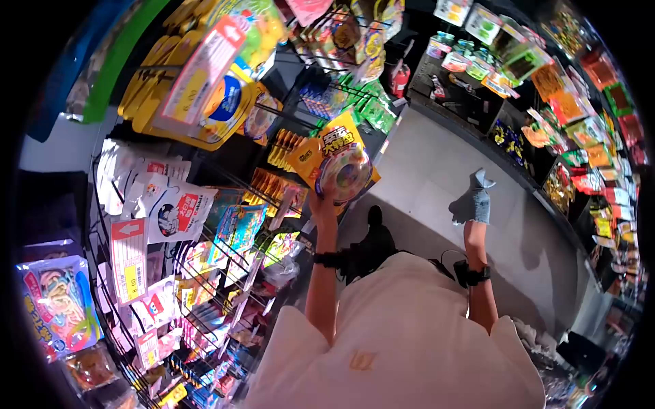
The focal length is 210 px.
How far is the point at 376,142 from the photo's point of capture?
3.998 ft

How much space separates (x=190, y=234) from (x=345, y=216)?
3.487 ft

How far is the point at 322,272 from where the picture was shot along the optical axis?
18.86 inches

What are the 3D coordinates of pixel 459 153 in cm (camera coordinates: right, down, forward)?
(88.8, -46.9, 124.3)

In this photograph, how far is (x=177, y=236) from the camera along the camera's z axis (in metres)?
0.28

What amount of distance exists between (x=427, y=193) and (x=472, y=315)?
1162 millimetres

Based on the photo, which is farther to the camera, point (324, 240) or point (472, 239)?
point (324, 240)

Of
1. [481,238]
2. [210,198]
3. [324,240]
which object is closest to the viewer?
[210,198]

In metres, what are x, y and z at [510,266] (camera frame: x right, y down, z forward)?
(1.588, 0.423, 1.363)

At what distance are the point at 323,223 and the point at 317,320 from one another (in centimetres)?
22.9

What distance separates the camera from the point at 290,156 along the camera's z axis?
43.6cm

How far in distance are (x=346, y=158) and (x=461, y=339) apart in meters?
0.45

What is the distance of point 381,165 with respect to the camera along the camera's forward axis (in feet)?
4.35

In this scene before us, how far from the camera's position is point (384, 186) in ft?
4.53

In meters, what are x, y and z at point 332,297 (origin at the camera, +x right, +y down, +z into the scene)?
(-0.004, 0.184, 0.475)

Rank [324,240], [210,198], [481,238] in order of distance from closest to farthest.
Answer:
1. [210,198]
2. [481,238]
3. [324,240]

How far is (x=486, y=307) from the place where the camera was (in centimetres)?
34.4

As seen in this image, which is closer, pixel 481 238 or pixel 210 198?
pixel 210 198

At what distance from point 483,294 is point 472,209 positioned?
0.635ft

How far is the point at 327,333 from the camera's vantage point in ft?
1.37

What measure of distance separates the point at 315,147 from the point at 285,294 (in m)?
1.24

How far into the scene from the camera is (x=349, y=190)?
578mm

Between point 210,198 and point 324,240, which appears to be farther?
point 324,240
